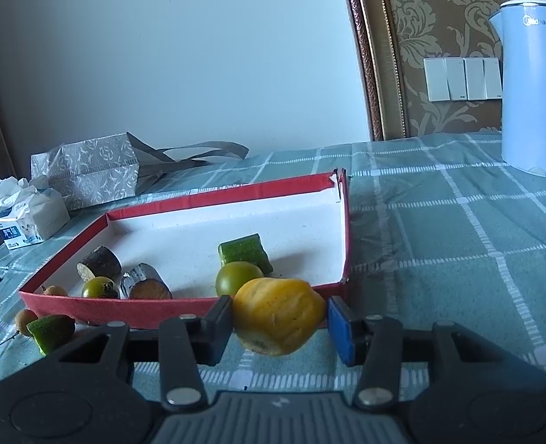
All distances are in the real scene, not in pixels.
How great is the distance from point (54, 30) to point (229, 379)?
3.578 feet

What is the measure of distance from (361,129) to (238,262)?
0.565 meters

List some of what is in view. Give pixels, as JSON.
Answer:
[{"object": "small brown fruit", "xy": [24, 319]}]

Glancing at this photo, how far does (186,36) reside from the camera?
0.677m

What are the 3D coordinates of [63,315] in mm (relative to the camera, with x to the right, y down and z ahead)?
(-178, 79, 228)

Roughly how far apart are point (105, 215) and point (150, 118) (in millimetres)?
480

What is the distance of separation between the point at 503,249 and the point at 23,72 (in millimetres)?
1303

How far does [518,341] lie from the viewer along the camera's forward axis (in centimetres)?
13.9

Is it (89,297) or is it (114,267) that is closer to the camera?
(89,297)

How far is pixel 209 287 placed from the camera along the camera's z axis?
0.260 m

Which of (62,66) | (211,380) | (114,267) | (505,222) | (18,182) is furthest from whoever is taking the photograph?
(62,66)

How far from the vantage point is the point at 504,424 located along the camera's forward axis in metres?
0.039

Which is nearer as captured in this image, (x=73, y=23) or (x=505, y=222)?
(x=505, y=222)

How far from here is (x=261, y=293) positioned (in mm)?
128

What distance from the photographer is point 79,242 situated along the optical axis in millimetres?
349

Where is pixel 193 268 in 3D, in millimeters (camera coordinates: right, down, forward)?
(-73, 42, 292)

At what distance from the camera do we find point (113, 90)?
0.774 metres

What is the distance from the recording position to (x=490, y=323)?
0.521 ft
